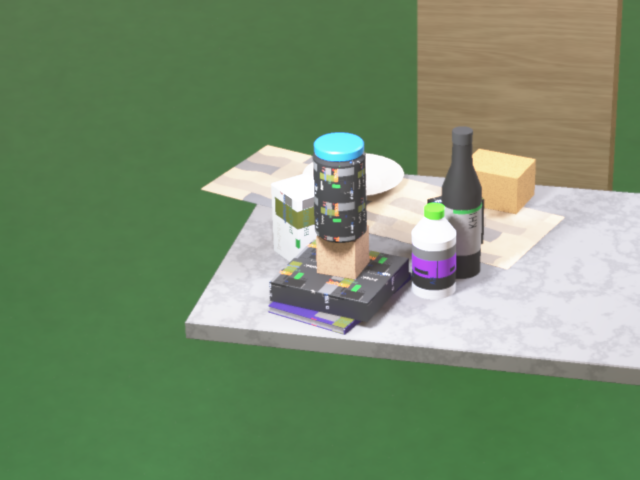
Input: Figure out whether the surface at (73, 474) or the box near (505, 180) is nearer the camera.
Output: the box near (505, 180)
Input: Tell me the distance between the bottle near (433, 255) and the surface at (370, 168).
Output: 1.5 feet
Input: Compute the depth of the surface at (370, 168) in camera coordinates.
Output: 10.2 feet
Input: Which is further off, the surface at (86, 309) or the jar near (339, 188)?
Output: the surface at (86, 309)
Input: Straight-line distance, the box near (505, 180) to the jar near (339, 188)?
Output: 1.4 feet
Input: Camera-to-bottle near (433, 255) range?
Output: 8.8 feet
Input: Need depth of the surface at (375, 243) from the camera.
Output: 9.4 feet
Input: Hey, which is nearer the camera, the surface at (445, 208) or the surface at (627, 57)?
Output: the surface at (445, 208)
